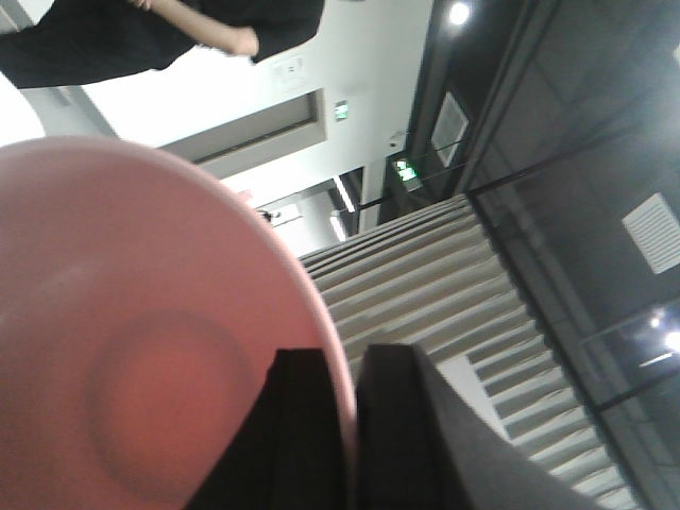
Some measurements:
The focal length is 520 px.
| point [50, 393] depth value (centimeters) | 15.1 |
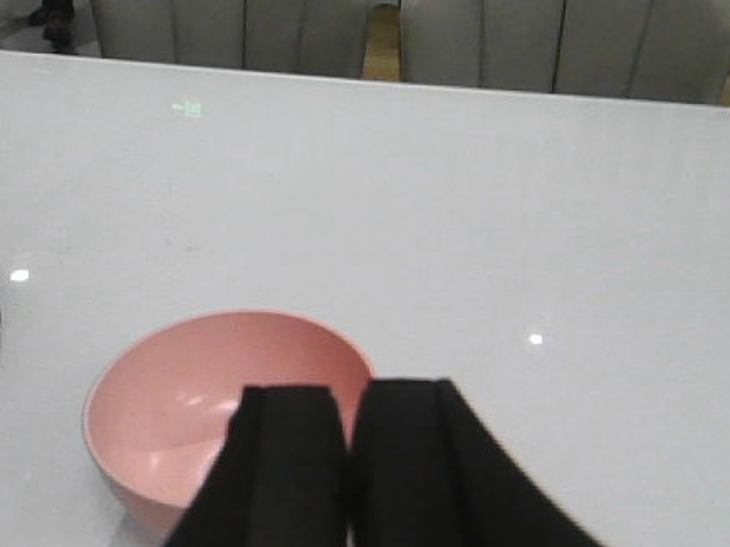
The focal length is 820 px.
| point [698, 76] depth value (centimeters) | 112.6 |
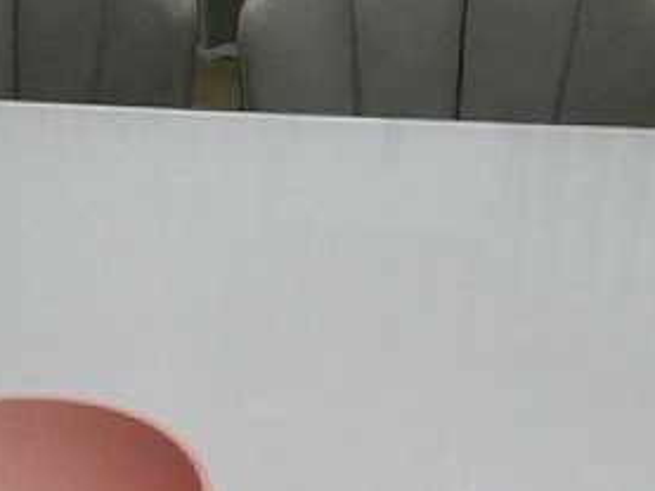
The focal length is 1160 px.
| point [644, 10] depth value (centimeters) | 117.3 |
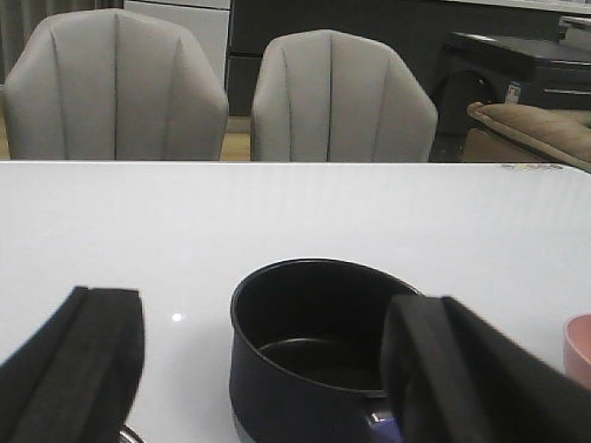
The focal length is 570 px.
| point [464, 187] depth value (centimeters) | 98.6 |
